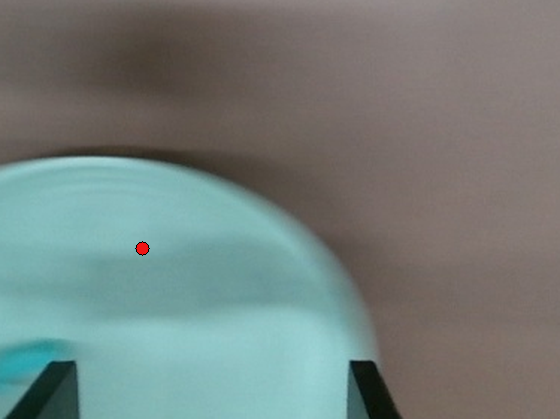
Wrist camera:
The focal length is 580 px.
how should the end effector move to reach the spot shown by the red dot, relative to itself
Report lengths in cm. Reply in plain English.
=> Estimate: 3.0 cm to the left, 2.5 cm up and 5.9 cm forward.
